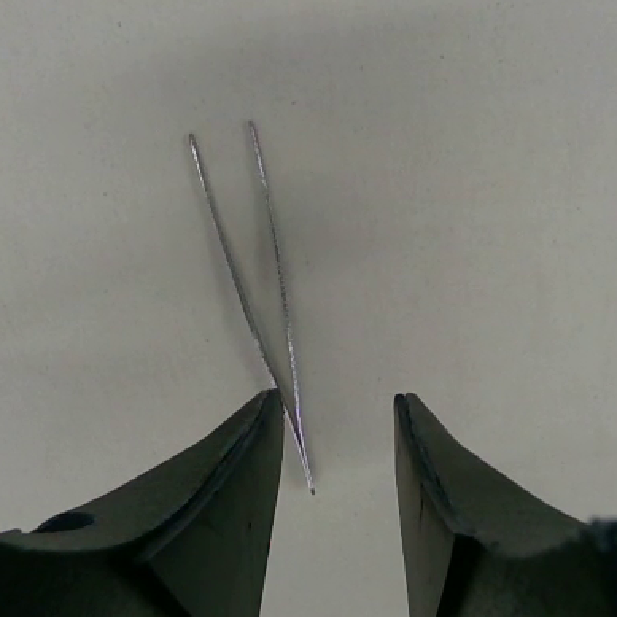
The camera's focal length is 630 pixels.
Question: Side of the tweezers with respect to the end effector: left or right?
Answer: left

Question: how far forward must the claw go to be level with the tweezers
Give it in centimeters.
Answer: 4.0

